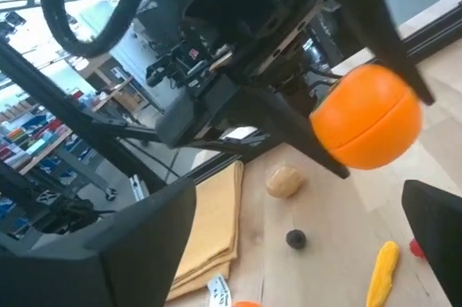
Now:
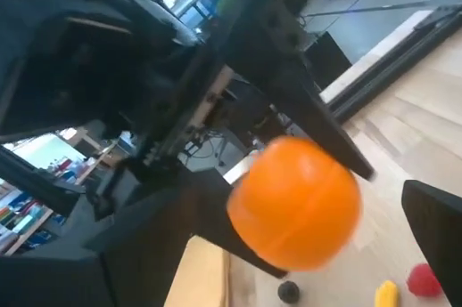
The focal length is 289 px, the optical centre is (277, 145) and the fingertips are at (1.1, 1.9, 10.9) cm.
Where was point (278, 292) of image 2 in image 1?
[286, 238]
